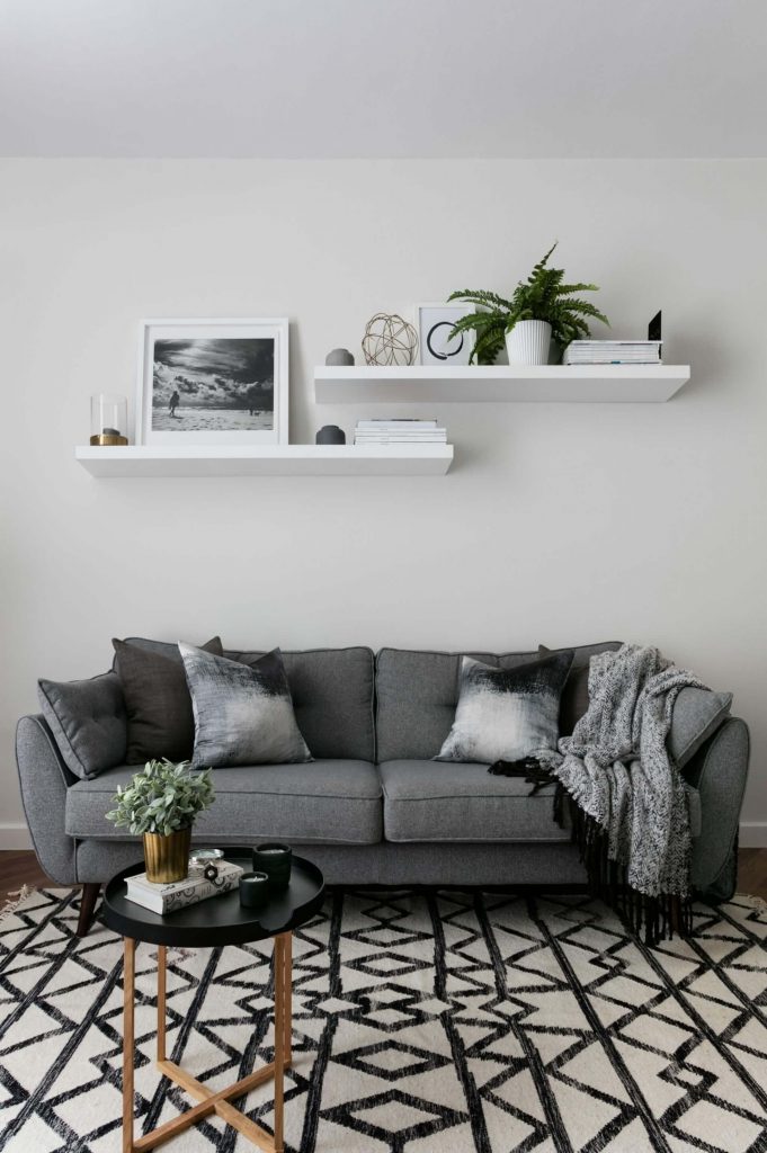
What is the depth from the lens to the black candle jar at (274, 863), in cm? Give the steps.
Edge pixels: (277, 843), (277, 890)
Real span across the line of sight ~ 10.4 cm
Apparent span = 890 - 843 = 47 px
Focal length ~ 850 px
Distance = focal length * real span / apparent span = 850 * 10.4 / 47 = 188.1 cm
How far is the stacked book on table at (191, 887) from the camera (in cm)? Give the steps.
Edge pixels: (125, 896), (242, 876)
Real span across the line of sight ~ 24.6 cm
Apparent span = sqrt((242 - 125)**2 + (896 - 876)**2) = 119 px
Distance = focal length * real span / apparent span = 850 * 24.6 / 119 = 175.7 cm
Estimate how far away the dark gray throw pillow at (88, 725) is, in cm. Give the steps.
Edge pixels: (85, 679), (84, 780)
Real span across the line of sight ~ 33.0 cm
Apparent span = sqrt((85 - 84)**2 + (780 - 679)**2) = 101 px
Distance = focal length * real span / apparent span = 850 * 33.0 / 101 = 277.7 cm
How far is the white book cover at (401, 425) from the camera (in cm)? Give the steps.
Edge pixels: (355, 425), (438, 425)
Real span across the line of sight ~ 33.1 cm
Apparent span = 438 - 355 = 83 px
Distance = focal length * real span / apparent span = 850 * 33.1 / 83 = 339.0 cm
